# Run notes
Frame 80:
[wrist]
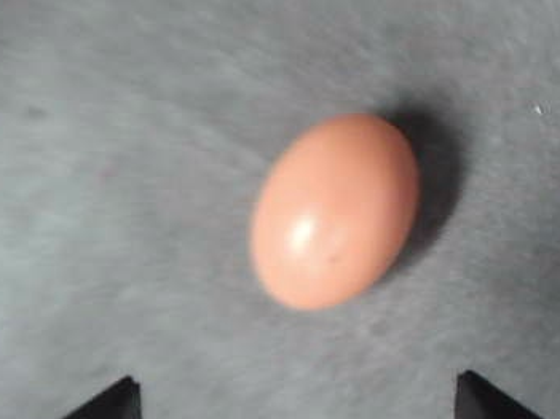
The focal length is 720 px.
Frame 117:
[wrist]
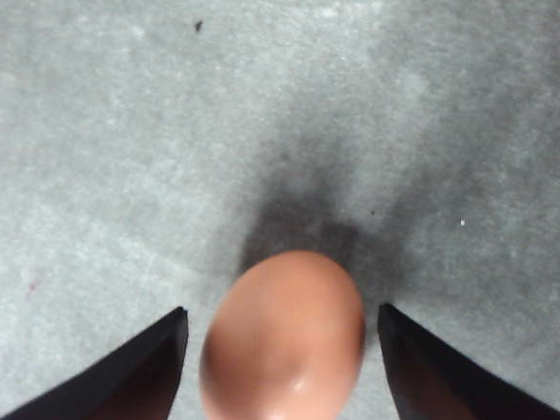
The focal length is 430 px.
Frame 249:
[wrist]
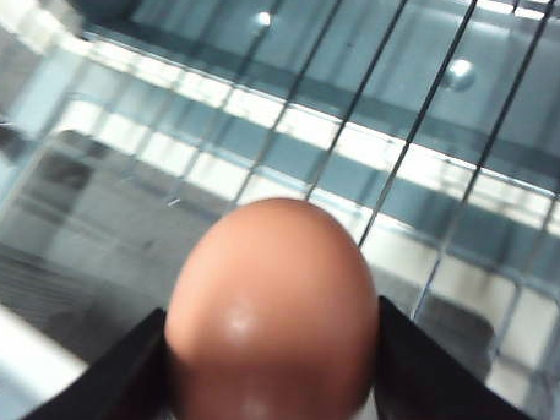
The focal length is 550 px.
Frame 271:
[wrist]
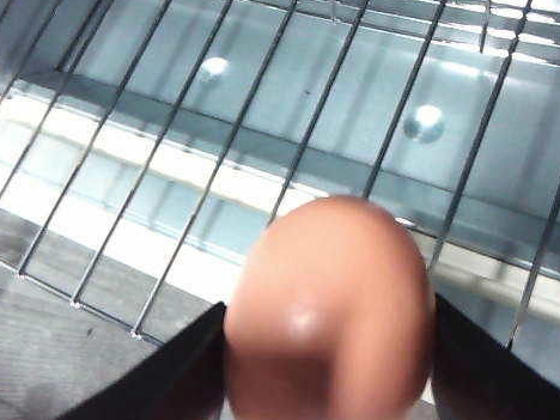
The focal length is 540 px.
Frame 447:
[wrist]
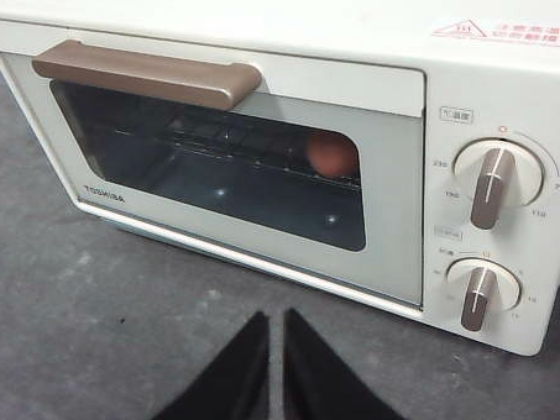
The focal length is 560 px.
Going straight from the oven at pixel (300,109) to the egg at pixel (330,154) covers 4 centimeters.
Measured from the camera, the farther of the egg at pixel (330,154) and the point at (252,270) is the point at (252,270).
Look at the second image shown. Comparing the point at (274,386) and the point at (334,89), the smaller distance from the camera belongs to the point at (274,386).
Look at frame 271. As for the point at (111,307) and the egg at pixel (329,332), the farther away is the point at (111,307).
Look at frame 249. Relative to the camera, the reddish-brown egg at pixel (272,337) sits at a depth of 9 centimeters.
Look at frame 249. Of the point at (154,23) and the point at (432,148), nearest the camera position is the point at (432,148).
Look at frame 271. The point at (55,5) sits 26 centimeters from the camera.
